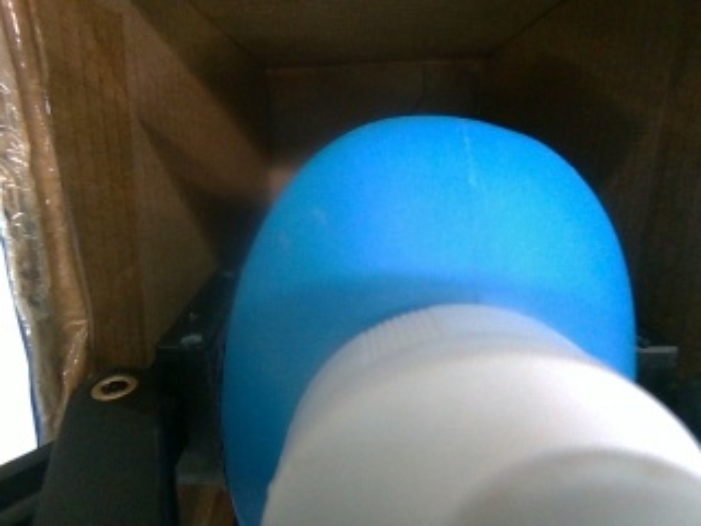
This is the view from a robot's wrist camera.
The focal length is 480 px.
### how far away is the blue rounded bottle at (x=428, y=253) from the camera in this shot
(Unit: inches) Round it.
3 inches.

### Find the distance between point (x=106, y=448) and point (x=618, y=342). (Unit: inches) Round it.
3 inches.

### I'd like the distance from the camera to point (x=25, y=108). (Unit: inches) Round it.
3 inches.

